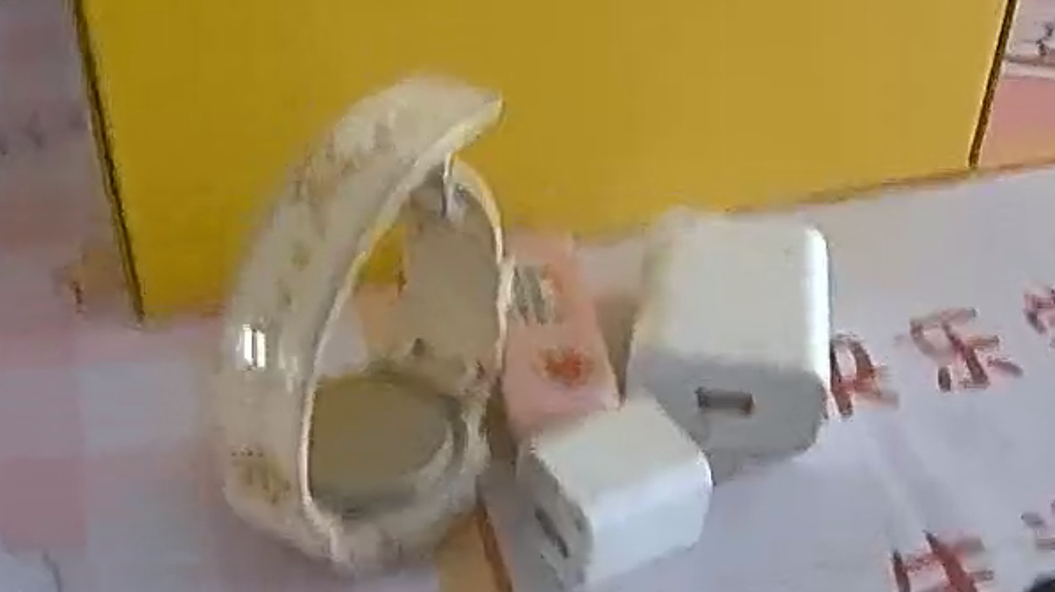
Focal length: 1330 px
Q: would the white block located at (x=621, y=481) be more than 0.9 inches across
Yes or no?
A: Yes
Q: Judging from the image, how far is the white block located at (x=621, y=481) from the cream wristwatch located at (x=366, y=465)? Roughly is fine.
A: Roughly 2 inches.
